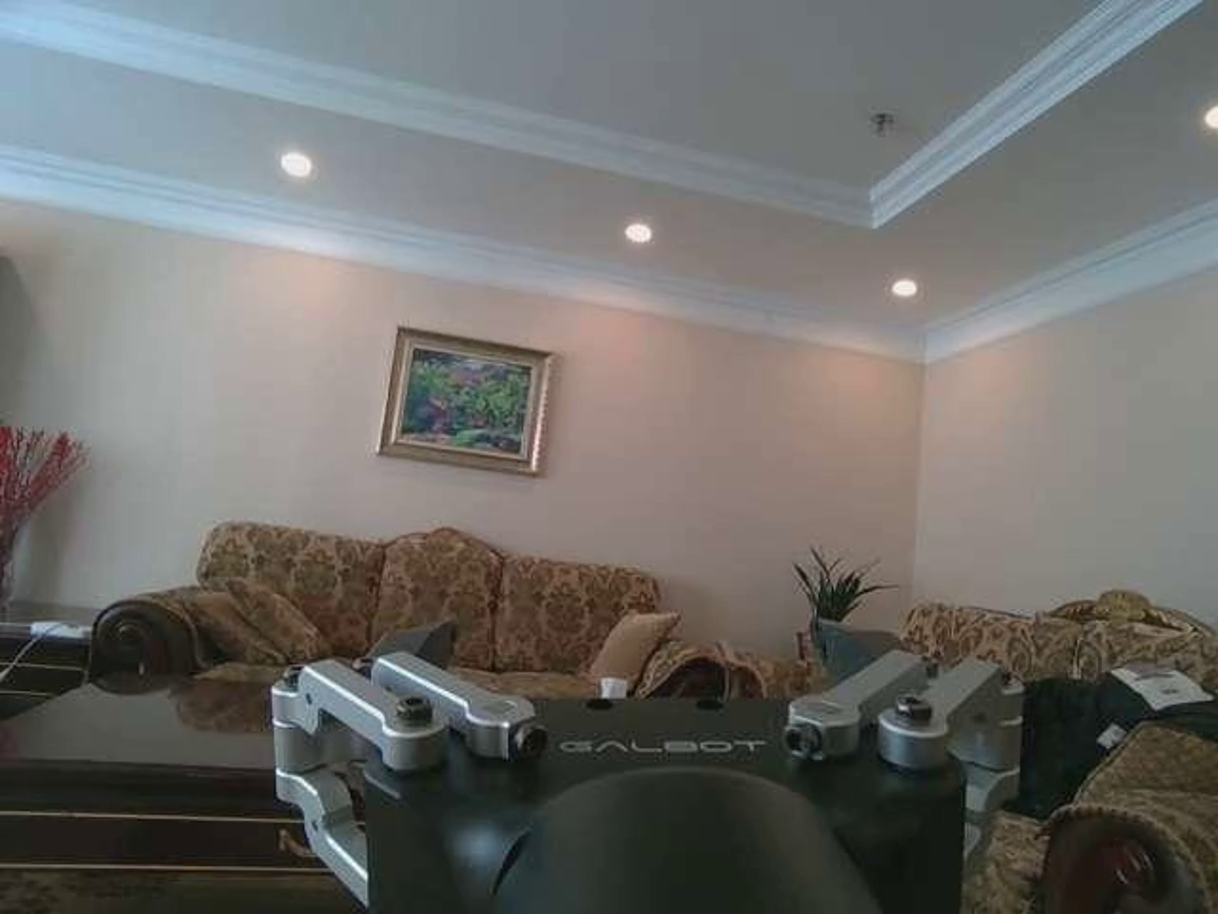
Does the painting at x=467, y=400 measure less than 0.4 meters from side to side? No.
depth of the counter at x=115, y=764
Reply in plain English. It's 1.35 meters away.
